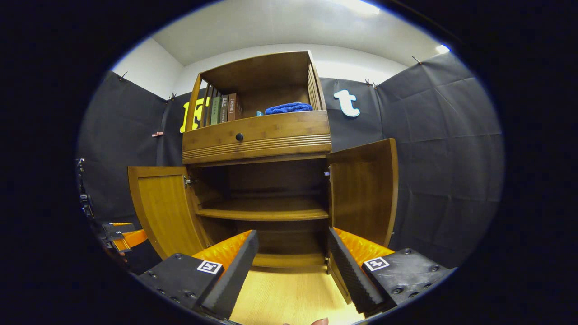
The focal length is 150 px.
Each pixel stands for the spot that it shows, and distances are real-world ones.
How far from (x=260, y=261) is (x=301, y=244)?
23.9cm

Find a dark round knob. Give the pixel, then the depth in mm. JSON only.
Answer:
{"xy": [239, 136], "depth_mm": 388}

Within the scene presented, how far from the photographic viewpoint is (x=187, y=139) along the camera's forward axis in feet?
1.335

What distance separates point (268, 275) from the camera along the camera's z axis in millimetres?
457

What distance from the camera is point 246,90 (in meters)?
0.743

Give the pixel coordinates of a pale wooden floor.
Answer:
(280,297)

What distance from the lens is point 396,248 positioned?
2.365 ft

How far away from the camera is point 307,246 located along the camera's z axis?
0.624 metres

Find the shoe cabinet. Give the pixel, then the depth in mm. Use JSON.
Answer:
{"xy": [257, 136], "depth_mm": 406}

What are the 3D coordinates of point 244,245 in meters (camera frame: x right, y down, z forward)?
(-0.041, 0.081, 0.108)

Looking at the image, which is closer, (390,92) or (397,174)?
(397,174)

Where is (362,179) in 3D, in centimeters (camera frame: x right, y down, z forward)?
(12.1, 2.6, 21.9)

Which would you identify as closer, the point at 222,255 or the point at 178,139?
the point at 222,255

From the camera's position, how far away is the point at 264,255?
22.09 inches

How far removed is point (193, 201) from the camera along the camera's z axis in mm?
461

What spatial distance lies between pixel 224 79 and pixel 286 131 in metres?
0.544

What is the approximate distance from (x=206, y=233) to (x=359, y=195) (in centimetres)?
60.7

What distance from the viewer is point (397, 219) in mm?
807

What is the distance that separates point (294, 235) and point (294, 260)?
0.842ft

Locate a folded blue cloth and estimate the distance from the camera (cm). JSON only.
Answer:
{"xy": [289, 108], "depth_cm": 48.6}

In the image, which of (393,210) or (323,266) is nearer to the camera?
(393,210)
